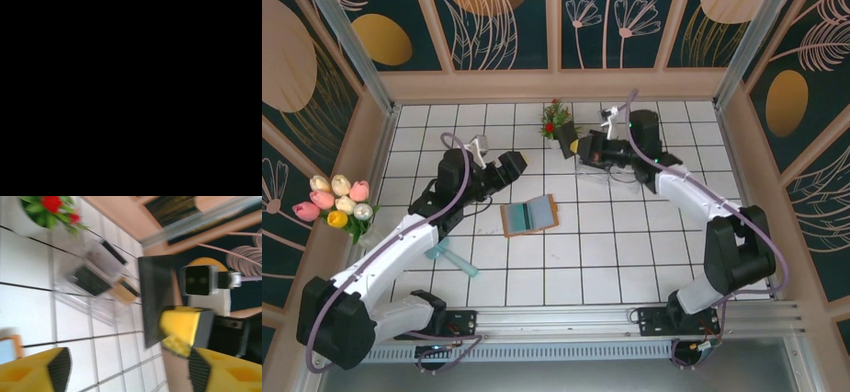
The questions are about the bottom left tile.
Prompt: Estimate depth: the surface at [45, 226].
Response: 28.6 cm.

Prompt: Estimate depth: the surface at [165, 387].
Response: 68.3 cm.

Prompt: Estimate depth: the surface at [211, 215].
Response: 74.2 cm.

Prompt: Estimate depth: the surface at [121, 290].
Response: 43.3 cm.

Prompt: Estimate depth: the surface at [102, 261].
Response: 37.5 cm.

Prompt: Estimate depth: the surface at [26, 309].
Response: 29.3 cm.

